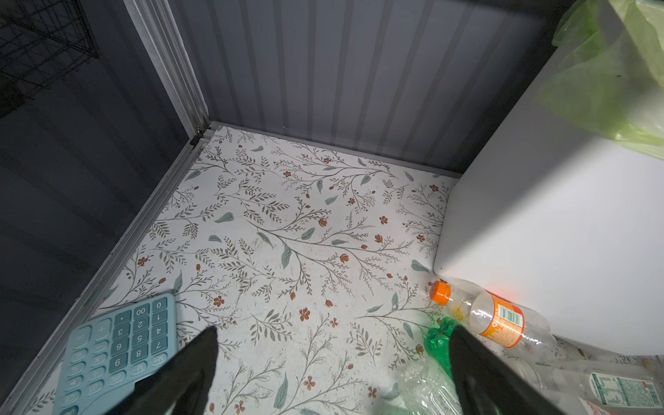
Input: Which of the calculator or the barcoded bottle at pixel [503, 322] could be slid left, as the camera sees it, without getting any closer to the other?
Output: the calculator
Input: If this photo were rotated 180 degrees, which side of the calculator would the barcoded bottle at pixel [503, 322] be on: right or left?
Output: left
